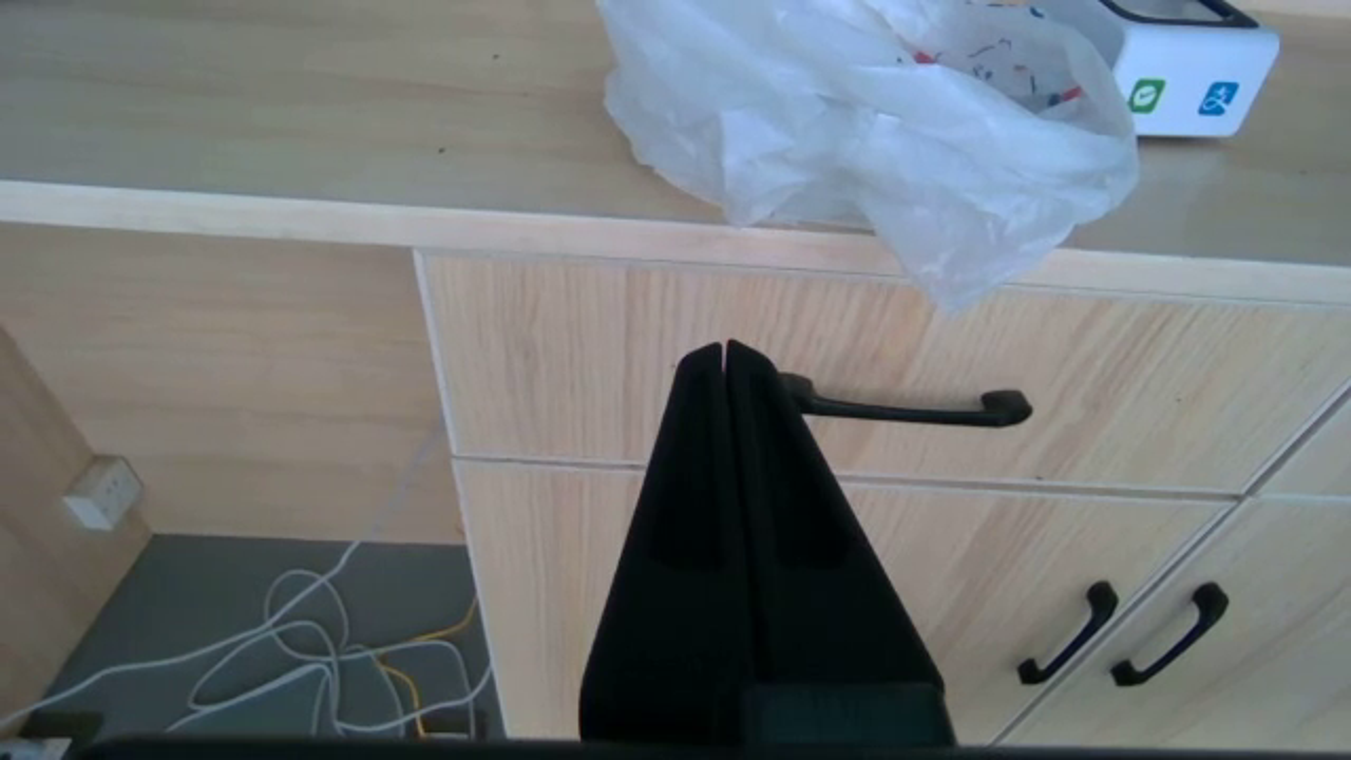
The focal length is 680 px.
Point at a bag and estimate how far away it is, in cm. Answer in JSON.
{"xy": [917, 119], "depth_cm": 19.4}
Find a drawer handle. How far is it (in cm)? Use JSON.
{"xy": [1100, 594], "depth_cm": 44.8}
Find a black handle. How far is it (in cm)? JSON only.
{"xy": [1212, 600], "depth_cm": 45.0}
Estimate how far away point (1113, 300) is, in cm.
29.0
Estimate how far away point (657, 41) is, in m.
0.20
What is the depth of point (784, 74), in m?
0.19
